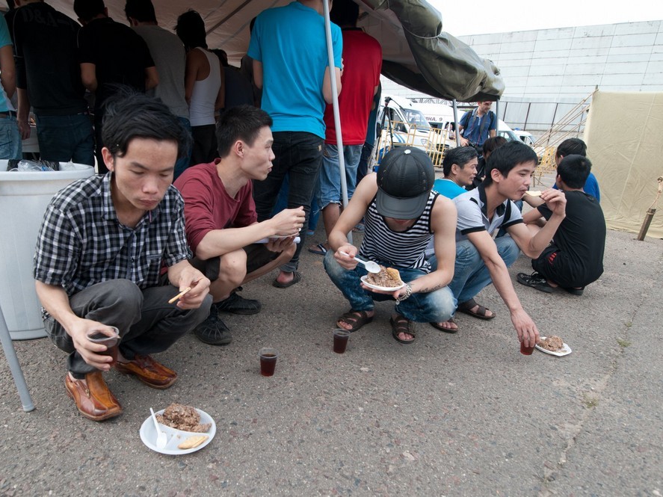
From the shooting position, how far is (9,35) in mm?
2977

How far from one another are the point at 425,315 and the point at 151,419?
1.76 m

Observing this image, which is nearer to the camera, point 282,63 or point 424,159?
point 424,159

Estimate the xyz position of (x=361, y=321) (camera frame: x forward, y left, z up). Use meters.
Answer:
(3.05, -0.22, -0.55)

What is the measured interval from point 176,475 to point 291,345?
3.78 ft

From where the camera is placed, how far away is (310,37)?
3.13 meters

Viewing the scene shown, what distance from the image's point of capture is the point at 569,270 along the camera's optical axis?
4081 millimetres

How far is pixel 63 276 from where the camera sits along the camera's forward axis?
1.73m

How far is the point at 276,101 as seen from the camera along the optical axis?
3.22 metres

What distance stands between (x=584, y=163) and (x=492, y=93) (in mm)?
1857

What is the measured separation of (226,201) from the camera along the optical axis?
101 inches

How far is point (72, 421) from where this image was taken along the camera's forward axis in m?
1.87

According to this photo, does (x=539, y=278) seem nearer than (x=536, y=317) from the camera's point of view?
No

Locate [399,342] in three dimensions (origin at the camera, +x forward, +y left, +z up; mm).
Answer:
(2920, -487, -673)

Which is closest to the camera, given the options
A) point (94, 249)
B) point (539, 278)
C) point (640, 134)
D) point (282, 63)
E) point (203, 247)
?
point (94, 249)

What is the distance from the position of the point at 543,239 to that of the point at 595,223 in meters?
1.25

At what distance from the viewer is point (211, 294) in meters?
2.43

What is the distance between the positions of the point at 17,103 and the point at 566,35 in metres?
43.2

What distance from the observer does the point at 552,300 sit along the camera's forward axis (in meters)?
4.10

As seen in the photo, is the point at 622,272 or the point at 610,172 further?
the point at 610,172

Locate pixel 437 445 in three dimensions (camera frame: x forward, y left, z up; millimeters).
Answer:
(1987, -518, -958)

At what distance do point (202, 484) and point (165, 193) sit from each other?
125cm

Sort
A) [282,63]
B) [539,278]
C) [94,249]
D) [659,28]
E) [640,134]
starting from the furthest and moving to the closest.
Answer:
[659,28] → [640,134] → [539,278] → [282,63] → [94,249]
